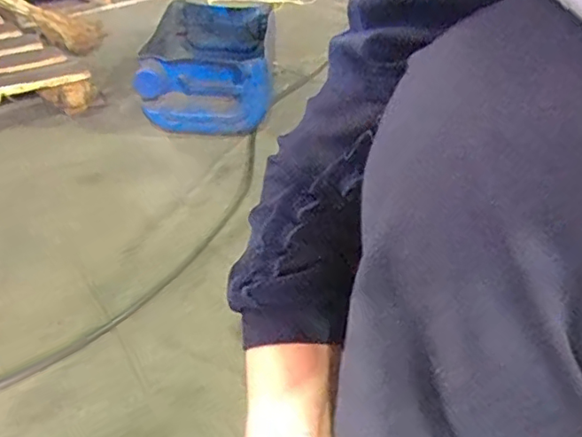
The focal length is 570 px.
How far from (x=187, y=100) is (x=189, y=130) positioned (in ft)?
0.23

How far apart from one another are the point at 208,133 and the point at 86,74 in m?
0.30

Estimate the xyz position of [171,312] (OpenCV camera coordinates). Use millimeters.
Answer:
(-175, 137, 827)

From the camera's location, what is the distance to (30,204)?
1.00 m

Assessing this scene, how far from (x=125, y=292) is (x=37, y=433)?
24.1 cm

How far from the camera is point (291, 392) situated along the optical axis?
12.23 inches

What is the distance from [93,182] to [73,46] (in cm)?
62.3

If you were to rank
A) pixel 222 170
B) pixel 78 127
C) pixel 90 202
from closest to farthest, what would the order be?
pixel 90 202
pixel 222 170
pixel 78 127

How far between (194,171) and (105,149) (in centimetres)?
19.8

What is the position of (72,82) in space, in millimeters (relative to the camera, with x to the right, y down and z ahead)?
(-464, -287, 1202)

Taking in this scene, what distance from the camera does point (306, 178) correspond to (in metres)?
0.34

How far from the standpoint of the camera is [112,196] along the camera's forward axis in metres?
1.06

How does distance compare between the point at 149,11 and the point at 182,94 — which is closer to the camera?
the point at 182,94

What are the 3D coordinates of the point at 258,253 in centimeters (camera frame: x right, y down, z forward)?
(-2.0, 2.1, 34.2)

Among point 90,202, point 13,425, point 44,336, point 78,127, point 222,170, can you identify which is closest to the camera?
point 13,425

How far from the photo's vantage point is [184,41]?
1505mm

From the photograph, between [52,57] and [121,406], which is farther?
[52,57]

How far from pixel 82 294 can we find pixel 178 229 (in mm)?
217

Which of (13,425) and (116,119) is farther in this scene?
(116,119)

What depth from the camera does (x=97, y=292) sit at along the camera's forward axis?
2.813 ft

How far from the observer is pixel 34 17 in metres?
1.46

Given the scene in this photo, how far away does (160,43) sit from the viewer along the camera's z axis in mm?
1410

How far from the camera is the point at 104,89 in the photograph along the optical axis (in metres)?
1.42
